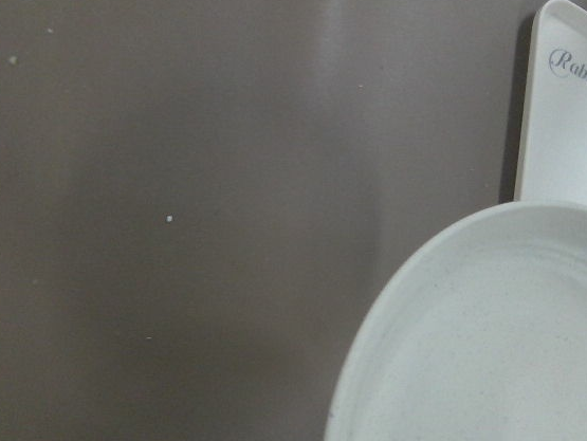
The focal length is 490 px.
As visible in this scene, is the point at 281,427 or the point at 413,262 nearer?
the point at 413,262

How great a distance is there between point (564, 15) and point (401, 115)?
0.681ft

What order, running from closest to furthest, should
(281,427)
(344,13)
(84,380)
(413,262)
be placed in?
1. (413,262)
2. (84,380)
3. (281,427)
4. (344,13)

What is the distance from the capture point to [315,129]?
32.1 centimetres

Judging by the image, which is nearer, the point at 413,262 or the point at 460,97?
the point at 413,262

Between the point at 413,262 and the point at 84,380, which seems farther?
the point at 84,380

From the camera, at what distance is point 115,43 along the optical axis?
0.910 ft

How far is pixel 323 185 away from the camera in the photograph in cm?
31.8

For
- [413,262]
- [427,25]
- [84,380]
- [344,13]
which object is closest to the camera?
[413,262]

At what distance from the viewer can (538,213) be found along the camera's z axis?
19.5 centimetres

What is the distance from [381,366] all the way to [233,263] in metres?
0.127

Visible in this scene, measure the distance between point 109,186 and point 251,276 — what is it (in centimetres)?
9.4

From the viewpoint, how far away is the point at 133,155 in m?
0.273

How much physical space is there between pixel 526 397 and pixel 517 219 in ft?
0.237

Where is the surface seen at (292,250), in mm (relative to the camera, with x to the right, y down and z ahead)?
(-1, 18, 304)

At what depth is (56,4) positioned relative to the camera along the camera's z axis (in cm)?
26.7

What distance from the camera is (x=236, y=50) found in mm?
306

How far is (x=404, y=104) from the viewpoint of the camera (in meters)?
0.353

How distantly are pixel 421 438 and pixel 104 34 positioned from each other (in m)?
0.258

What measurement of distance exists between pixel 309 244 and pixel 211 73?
120mm

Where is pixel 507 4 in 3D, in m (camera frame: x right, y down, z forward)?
(0.176, -0.178, 0.410)

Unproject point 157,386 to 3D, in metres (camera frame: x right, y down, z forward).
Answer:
(-0.073, 0.089, 0.262)

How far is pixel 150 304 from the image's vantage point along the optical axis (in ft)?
0.873
